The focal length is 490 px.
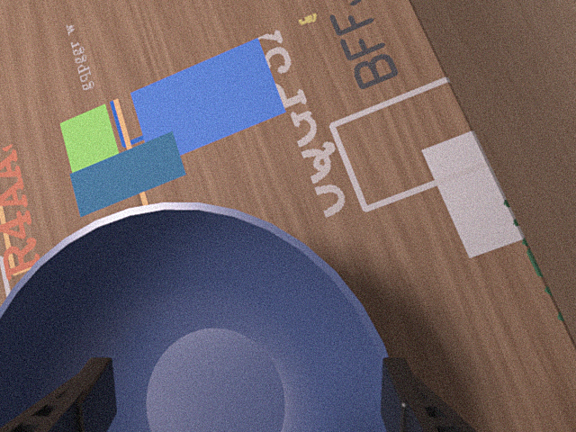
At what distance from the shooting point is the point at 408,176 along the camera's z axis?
0.259 metres

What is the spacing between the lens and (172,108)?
28.9 centimetres

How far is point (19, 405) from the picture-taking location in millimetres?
224

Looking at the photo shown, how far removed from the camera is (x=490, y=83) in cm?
107.5

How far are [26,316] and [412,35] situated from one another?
0.805 feet

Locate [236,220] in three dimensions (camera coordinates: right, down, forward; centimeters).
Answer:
(-2.2, 0.2, 20.2)

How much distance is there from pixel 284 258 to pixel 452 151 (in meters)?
0.111

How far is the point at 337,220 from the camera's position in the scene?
0.857 feet

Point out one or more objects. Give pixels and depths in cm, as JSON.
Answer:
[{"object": "bowl", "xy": [185, 328], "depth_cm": 25.9}]

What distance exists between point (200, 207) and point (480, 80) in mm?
1031

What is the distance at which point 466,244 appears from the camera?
0.249 metres

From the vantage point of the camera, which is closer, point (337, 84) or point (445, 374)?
point (445, 374)

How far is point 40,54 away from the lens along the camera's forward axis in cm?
31.2

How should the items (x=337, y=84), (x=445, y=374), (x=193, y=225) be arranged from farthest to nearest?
(x=337, y=84) → (x=445, y=374) → (x=193, y=225)

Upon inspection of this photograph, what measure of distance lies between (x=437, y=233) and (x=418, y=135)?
54mm

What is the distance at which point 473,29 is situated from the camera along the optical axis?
1.103 metres

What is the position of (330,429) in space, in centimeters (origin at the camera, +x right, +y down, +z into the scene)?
(2.0, 10.0, 22.8)

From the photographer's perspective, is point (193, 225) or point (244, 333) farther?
point (244, 333)
